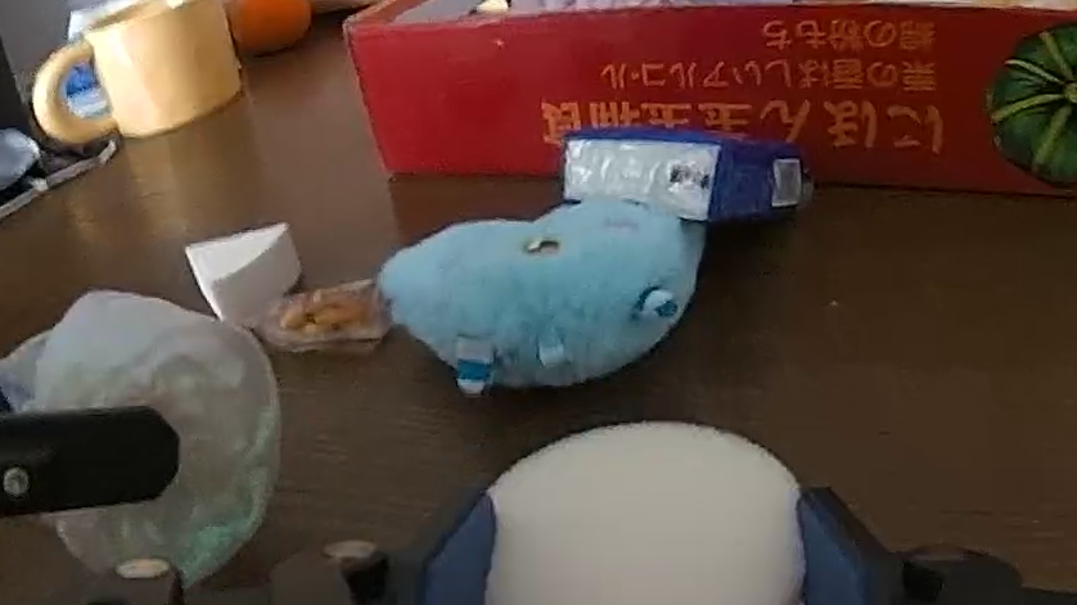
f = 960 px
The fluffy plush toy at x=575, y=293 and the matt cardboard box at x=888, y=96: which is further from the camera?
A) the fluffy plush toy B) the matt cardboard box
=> B) the matt cardboard box
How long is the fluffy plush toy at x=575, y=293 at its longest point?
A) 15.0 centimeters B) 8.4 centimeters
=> B) 8.4 centimeters
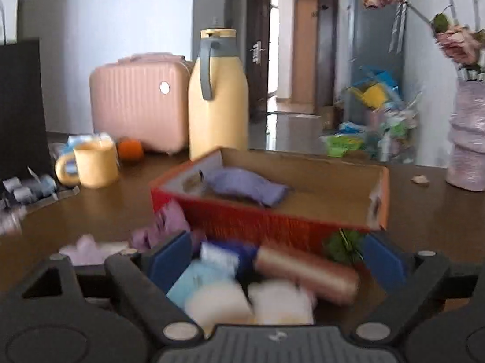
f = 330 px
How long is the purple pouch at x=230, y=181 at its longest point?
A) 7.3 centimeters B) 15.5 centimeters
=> B) 15.5 centimeters
